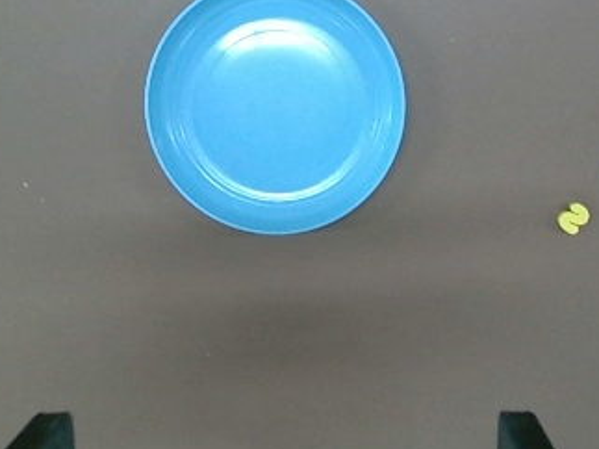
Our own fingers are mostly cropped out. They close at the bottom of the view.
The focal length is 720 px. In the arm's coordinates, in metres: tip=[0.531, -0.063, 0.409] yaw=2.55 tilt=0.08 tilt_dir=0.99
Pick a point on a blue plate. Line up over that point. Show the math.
Blue plate: pixel (277, 97)
Going straight down, the gripper lands at: (320, 149)
Offset right in the picture ≈ -0.033 m
Offset up in the picture ≈ 0.042 m
Picture right, in the arm's axes = (cos(yaw), sin(yaw)) = (cos(2.55), sin(2.55)) = (-0.830, 0.558)
Picture up, in the arm's axes = (-sin(yaw), cos(yaw)) = (-0.558, -0.830)
Move = offset right × picture right + offset up × picture up = -0.033 × (-0.830, 0.558) + 0.042 × (-0.558, -0.830) = (0.004, -0.053) m
New position = tip + move = (0.531, -0.063) + (0.004, -0.053) = (0.535, -0.116) m
Distance to move = √(0.004² + (-0.053)²) = 0.053 m
Lined up to begin with (within 0.02 m)? 0.053 ≥ 0.02, so no
